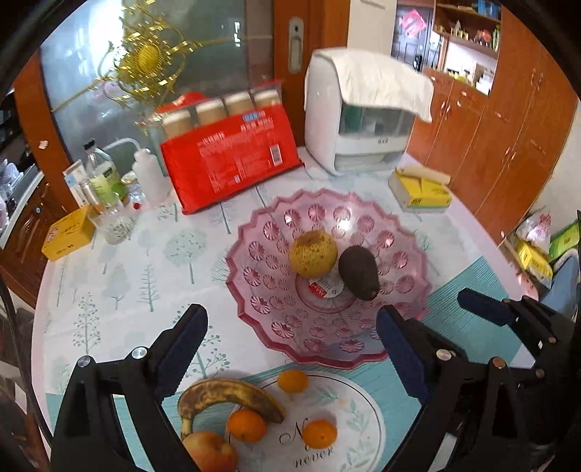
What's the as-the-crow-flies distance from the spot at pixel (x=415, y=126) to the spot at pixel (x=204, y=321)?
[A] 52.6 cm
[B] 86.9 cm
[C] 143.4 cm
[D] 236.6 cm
D
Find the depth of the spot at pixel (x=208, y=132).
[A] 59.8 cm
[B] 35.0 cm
B
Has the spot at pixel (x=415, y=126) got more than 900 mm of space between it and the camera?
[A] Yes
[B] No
A
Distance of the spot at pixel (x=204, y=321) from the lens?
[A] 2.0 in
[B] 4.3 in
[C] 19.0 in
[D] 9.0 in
B
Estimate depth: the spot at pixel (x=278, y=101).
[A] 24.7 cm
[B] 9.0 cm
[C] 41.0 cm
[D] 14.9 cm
C
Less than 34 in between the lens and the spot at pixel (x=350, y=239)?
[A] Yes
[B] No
A
